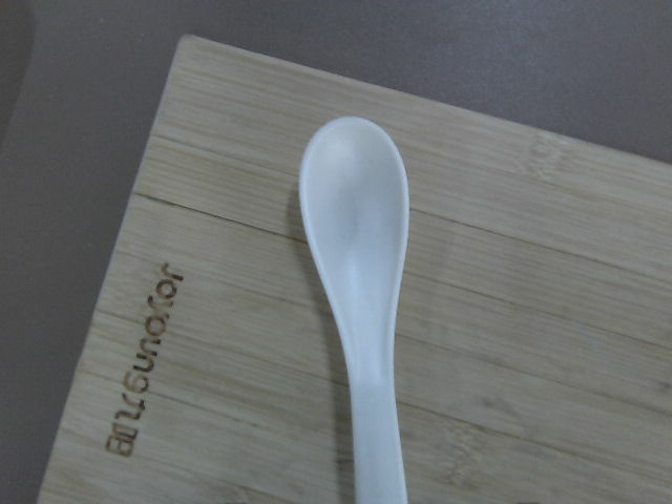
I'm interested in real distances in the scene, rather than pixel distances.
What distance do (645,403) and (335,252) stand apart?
12.1 cm

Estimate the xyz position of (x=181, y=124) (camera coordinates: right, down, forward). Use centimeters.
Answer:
(-5.8, -4.7, 18.0)

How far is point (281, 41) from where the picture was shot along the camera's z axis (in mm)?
195

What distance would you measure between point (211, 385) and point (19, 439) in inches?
3.35

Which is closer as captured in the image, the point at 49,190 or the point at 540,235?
the point at 540,235

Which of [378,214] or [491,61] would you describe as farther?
[491,61]

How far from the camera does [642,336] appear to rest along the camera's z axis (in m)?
0.171

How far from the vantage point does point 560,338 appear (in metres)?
0.171

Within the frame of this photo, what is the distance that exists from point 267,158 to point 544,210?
0.102 meters

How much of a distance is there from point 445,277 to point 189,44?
5.06 inches

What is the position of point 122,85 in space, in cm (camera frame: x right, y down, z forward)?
(-8.7, -6.7, 19.6)

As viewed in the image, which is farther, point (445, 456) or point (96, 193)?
point (96, 193)

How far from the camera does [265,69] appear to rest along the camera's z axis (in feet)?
0.592

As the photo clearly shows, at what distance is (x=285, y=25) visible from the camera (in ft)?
0.641

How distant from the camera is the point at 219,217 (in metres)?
0.177

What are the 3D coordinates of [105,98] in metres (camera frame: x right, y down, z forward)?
(-0.094, -0.062, 0.196)

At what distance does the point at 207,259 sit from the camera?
0.579ft

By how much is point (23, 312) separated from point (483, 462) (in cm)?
18.4

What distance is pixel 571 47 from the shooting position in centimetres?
19.1

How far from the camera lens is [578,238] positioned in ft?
0.569

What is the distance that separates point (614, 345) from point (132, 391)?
172 millimetres
